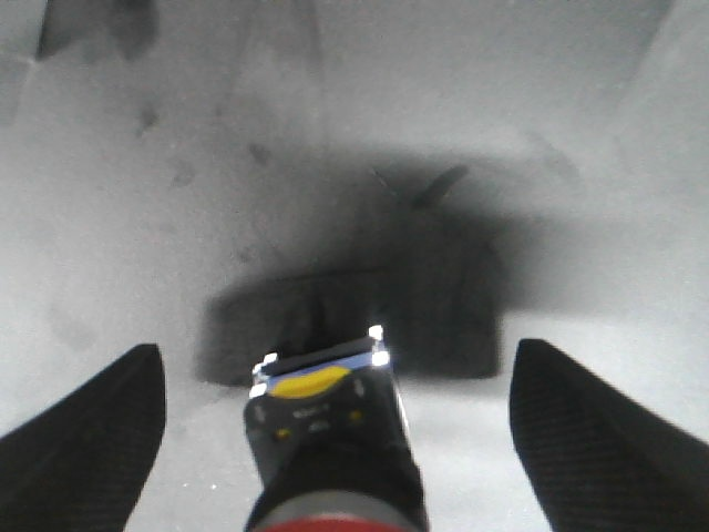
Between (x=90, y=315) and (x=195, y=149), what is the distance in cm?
4.9

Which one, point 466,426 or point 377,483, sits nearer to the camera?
point 377,483

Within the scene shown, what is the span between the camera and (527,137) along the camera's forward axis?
0.428 ft

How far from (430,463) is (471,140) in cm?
8.3

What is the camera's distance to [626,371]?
0.140 meters

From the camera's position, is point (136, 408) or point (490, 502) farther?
point (490, 502)

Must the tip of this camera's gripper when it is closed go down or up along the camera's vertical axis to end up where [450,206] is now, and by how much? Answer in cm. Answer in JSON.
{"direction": "up", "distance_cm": 3.9}

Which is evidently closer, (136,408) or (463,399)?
(136,408)

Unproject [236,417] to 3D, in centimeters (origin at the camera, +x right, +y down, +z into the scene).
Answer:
(-2.6, 4.4, 14.0)

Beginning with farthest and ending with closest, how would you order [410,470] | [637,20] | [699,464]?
[637,20] > [410,470] > [699,464]

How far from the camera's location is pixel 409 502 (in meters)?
0.085

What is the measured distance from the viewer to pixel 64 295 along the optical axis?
0.442 ft

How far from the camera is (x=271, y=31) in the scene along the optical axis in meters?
0.126

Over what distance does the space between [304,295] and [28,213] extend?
6.8 centimetres

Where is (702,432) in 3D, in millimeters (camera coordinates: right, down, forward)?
(94, 49, 142)

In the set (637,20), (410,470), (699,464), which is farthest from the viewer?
(637,20)

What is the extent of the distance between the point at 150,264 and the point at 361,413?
65mm

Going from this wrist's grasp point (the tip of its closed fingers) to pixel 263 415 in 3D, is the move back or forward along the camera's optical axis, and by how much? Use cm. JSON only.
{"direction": "back", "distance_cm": 1.9}

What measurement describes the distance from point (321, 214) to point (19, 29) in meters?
0.080

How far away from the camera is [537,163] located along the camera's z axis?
0.431ft

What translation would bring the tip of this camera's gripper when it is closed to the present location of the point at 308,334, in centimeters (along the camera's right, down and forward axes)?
(-0.8, -0.7, 1.7)

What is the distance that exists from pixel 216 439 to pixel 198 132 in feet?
0.253

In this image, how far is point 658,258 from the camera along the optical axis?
13.5 centimetres

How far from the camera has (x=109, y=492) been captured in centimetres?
9.4

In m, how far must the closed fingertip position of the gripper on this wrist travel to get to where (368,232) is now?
0.036

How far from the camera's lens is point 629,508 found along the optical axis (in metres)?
0.079

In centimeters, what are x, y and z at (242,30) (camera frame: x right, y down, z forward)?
(-2.2, -4.8, 12.6)
